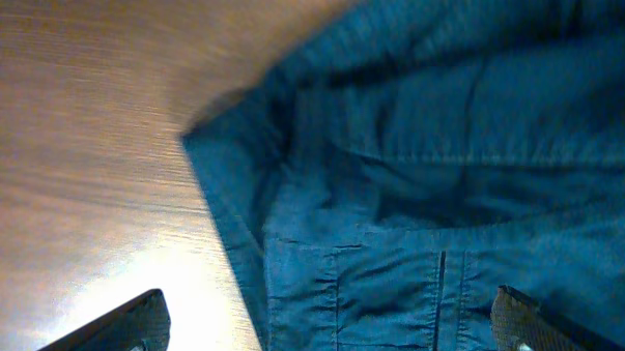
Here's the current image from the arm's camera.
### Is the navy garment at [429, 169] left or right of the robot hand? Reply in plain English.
My answer: right.

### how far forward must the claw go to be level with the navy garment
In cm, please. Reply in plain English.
About 11 cm.

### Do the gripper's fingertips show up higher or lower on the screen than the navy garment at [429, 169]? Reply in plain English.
In the shot, the gripper's fingertips appear lower than the navy garment at [429, 169].

